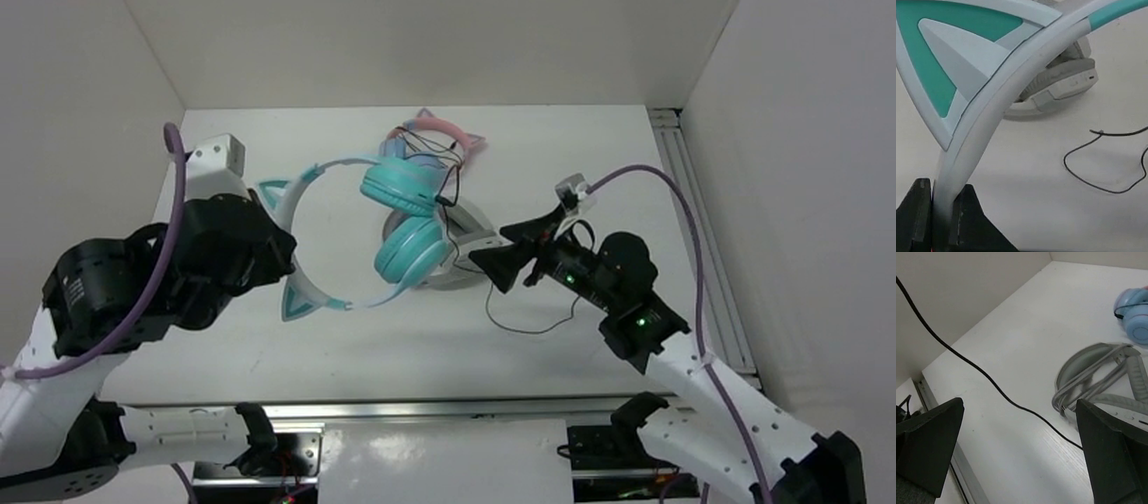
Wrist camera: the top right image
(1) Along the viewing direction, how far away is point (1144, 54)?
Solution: 717 mm
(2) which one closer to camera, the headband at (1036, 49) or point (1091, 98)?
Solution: the headband at (1036, 49)
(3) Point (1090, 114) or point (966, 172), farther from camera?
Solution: point (1090, 114)
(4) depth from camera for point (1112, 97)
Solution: 670 mm
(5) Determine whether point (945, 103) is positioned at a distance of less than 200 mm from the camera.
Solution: yes
